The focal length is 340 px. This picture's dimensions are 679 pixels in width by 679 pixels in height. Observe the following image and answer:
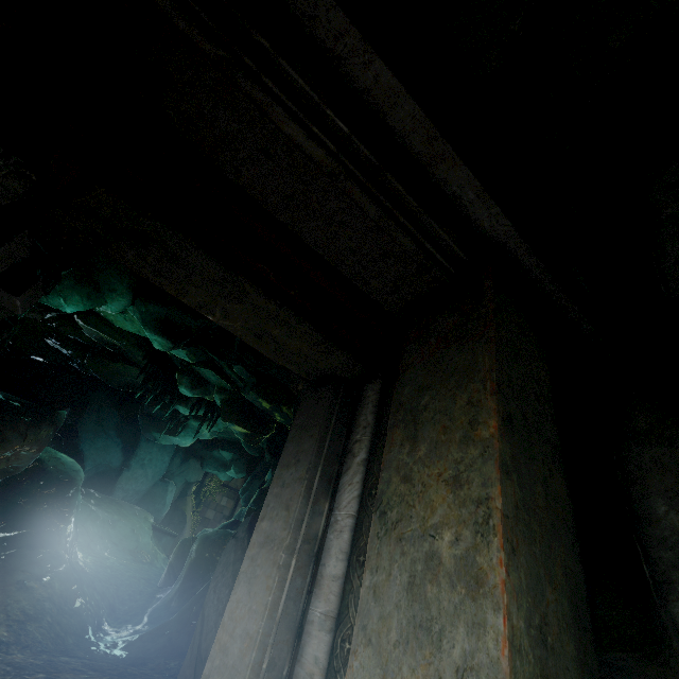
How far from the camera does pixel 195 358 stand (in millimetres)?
14992

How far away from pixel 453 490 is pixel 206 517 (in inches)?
1512

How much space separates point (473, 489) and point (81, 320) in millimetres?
19993

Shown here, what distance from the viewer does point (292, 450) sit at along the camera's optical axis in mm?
2664

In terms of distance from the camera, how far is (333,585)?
1.78 meters

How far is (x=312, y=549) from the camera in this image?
6.82ft

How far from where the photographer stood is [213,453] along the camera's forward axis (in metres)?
26.9

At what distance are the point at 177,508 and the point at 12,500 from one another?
20896 mm

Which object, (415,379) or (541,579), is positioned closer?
(541,579)

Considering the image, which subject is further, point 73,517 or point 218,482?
point 218,482

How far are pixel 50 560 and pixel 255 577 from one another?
11208 mm

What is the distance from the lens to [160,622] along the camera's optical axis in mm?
9828

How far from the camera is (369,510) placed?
1.94 meters

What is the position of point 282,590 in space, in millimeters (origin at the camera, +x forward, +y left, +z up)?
(1950, 326, -1441)

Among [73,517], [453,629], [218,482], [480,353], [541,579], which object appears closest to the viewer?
[453,629]

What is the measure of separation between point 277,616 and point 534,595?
4.67 ft

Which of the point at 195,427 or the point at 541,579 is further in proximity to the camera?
the point at 195,427

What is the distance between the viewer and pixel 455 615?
105 centimetres

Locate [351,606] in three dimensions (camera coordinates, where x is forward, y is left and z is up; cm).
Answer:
(168, -6, -132)

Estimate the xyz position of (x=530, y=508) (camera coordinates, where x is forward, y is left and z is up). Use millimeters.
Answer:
(1256, -708, -626)

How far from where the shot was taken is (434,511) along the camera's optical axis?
1305 millimetres

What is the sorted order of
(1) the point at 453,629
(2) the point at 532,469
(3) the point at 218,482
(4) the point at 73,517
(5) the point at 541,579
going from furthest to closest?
(3) the point at 218,482 → (4) the point at 73,517 → (2) the point at 532,469 → (5) the point at 541,579 → (1) the point at 453,629

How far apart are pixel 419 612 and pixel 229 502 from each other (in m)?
39.1
